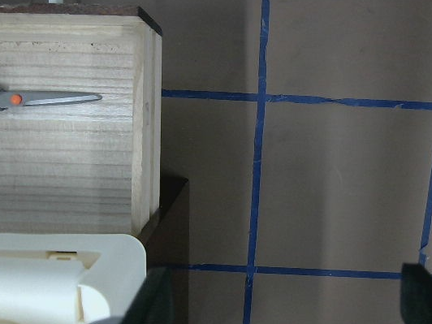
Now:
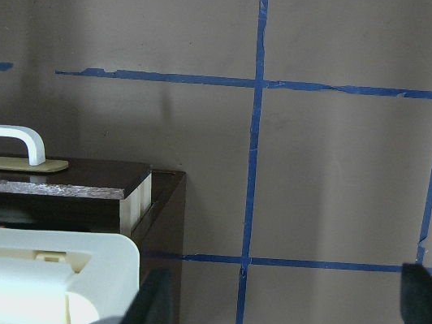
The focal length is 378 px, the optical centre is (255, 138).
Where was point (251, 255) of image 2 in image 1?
[256, 264]
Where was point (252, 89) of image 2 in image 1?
[255, 103]
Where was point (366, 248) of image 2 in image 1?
[369, 256]
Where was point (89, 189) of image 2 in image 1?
moved
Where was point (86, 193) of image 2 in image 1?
moved
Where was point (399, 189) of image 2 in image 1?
[400, 197]
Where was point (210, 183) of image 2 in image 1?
[216, 194]
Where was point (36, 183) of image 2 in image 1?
moved
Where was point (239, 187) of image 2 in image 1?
[244, 197]
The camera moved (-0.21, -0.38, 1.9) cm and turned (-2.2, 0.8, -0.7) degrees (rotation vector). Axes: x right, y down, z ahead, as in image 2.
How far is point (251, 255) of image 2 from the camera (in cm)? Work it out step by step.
Same point in image 1: (256, 264)
Lens distortion: small
With the camera's turn undone = (256, 264) rotated by (2.2, -0.8, 0.7) degrees = (249, 248)
Parallax in y = 248 - 255 = -7 px, too small to triangulate
Depth by eye ≈ 51.3 cm
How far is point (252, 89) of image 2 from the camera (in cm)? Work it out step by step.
Same point in image 1: (255, 103)
Lens distortion: small
With the camera's turn undone = (255, 103) rotated by (2.2, -0.8, 0.7) degrees = (250, 88)
Parallax in x = 250 - 252 = -2 px, too small to triangulate
Depth by eye ≈ 46.8 cm
